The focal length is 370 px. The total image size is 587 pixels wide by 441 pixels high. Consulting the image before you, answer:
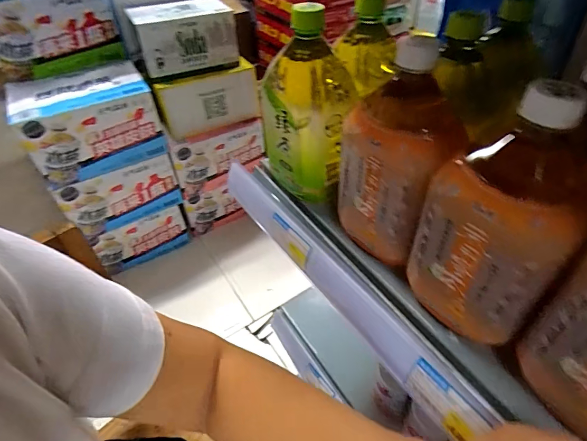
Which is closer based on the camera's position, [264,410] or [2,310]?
[2,310]

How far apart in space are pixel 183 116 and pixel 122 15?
335 mm

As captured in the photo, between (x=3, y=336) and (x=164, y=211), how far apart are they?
1277 mm

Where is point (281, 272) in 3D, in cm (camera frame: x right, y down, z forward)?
(-4.4, 19.2, 141.5)

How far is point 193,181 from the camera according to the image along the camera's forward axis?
1.403 metres

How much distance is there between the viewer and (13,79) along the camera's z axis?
1134 millimetres

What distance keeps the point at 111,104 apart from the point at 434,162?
107.5 cm

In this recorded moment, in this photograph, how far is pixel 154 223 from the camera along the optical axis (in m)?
1.429

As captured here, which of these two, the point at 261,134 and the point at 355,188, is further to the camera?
the point at 261,134

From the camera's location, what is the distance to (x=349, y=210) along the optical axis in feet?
1.187

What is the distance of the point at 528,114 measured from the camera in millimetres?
198

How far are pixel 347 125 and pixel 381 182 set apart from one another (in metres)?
0.056

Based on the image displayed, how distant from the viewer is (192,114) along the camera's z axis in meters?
1.270

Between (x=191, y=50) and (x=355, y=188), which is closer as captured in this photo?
(x=355, y=188)

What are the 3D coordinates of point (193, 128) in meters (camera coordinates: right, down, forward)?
(-0.347, -0.323, 1.295)

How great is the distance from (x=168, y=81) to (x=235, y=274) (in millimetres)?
741

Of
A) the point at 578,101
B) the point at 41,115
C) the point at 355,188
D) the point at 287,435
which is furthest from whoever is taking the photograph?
the point at 41,115

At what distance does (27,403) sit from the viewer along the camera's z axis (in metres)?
0.203

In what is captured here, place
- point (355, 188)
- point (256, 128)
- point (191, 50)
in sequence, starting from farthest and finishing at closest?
point (256, 128)
point (191, 50)
point (355, 188)

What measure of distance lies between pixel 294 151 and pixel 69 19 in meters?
1.080

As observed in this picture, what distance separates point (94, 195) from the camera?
47.96 inches

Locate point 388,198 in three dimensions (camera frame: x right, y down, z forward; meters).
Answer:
(0.080, -0.019, 0.306)

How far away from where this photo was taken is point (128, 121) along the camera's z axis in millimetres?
1107
